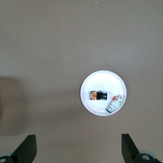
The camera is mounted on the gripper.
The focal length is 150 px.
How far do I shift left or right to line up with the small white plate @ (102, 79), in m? Close to 0.075 metres right.
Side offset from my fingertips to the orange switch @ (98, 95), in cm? 5.5 centimetres right or so.
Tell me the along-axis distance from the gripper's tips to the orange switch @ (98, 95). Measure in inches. About 16.0 inches.
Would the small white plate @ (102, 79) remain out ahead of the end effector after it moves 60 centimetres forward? no
